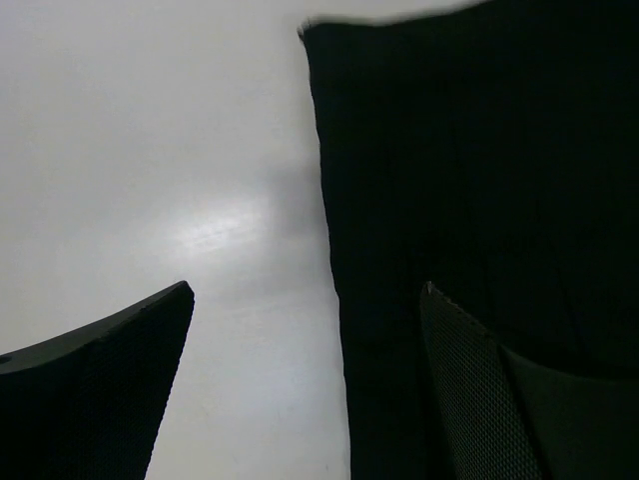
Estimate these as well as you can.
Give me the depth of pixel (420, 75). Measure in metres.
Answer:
0.235 m.
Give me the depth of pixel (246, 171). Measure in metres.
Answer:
0.252 m.
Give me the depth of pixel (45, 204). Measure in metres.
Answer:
0.261 m.
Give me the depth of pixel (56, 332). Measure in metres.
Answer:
0.277 m.
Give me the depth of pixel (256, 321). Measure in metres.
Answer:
0.268 m.
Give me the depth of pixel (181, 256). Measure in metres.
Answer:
0.263 m.
